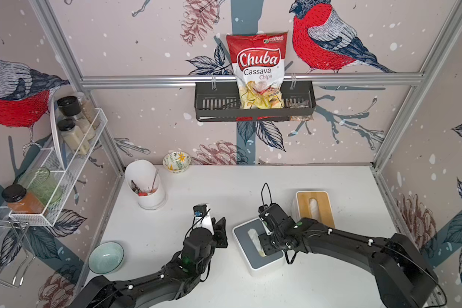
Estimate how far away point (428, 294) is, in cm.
48.2
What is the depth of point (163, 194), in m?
1.088
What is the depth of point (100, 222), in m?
1.099
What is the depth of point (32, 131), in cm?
76.5
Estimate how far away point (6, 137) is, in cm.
68.5
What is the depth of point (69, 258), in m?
0.909
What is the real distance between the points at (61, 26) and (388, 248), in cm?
105.9
